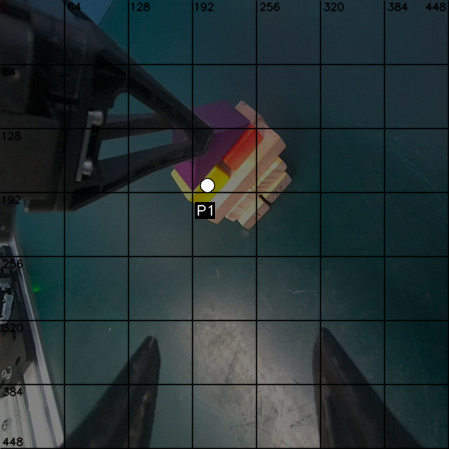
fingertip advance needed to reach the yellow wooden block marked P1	11 cm
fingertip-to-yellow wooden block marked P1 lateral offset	1 cm left
